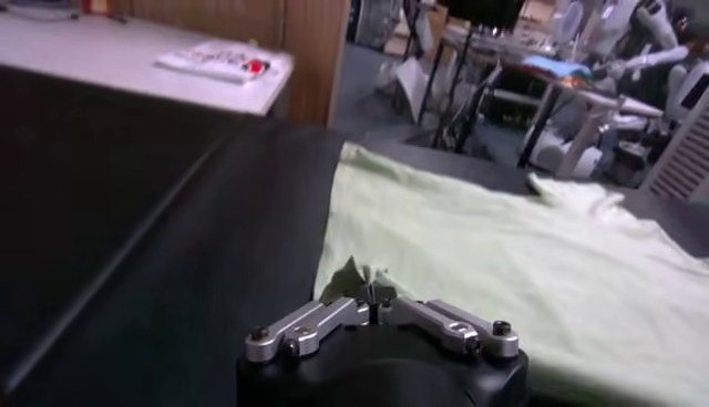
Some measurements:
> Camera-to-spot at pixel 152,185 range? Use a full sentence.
Along the camera's viewing axis, the spot at pixel 152,185 is 0.411 meters out.
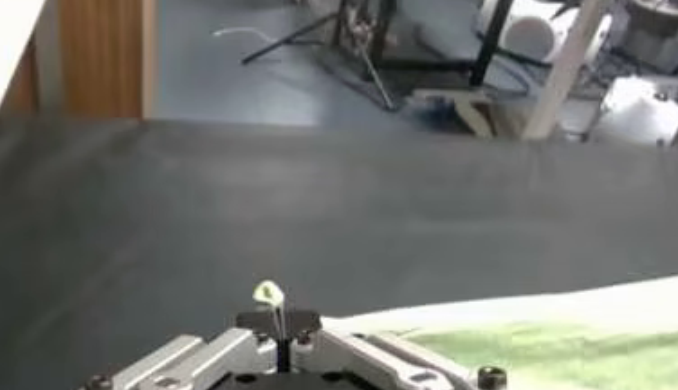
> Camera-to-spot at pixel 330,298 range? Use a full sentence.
Along the camera's viewing axis, the spot at pixel 330,298 is 0.364 meters out.
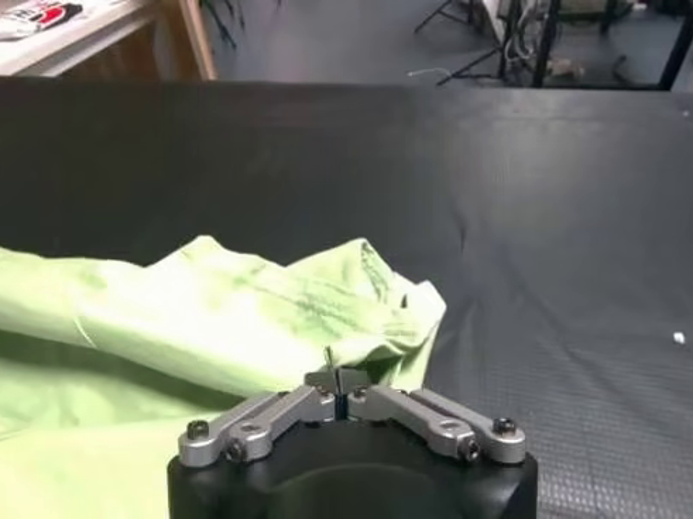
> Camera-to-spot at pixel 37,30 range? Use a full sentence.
Along the camera's viewing axis, the spot at pixel 37,30 is 0.817 meters out.
